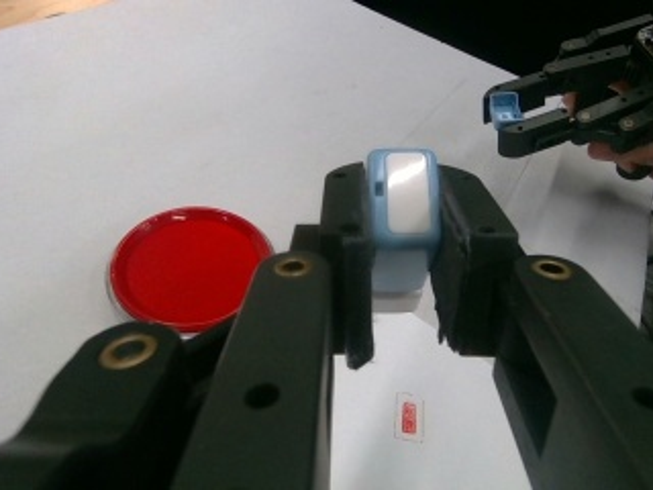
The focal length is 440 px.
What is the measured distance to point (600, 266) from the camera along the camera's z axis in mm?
289

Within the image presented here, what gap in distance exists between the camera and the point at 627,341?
0.06 m

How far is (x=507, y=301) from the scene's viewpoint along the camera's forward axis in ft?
0.26

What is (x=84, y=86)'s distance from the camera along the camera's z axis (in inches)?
12.85

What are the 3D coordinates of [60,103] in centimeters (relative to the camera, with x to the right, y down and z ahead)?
(-17.6, -9.5, 31.0)

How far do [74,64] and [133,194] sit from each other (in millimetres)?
145

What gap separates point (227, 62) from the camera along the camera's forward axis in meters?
0.38

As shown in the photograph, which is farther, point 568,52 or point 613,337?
point 568,52

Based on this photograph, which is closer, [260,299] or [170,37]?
[260,299]

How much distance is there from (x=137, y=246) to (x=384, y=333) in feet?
0.43

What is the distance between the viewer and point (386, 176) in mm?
104

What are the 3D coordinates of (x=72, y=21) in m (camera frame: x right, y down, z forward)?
(-0.205, -0.181, 0.377)

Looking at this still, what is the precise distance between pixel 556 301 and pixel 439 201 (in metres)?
0.04

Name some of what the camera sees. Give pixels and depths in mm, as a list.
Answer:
- blue stamp (400,217): 99 mm

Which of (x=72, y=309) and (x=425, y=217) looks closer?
(x=425, y=217)

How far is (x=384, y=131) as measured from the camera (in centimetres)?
35.2

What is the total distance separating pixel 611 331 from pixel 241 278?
18.5cm

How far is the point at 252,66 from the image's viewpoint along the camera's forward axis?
1.250 feet
